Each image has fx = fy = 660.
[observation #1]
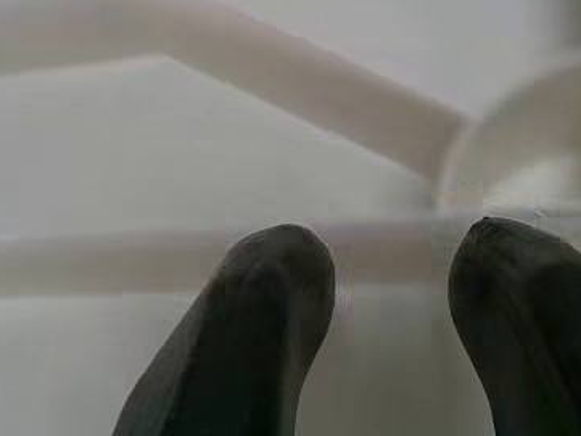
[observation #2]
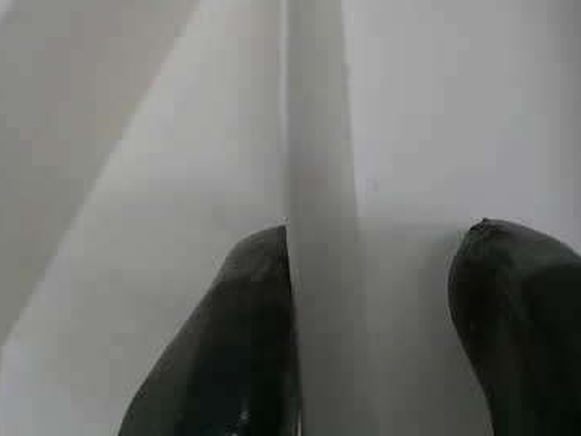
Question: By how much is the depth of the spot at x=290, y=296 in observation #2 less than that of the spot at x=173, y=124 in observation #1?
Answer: 2.5in

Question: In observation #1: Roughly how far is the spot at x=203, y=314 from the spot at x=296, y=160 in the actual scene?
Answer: around 2.5in

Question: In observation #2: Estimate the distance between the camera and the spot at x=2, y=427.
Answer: around 5.3in

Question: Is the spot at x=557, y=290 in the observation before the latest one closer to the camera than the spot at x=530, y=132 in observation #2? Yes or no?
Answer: yes

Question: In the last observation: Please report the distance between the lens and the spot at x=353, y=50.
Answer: around 4.9in

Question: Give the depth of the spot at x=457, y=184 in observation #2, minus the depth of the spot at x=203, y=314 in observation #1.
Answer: 1.6in

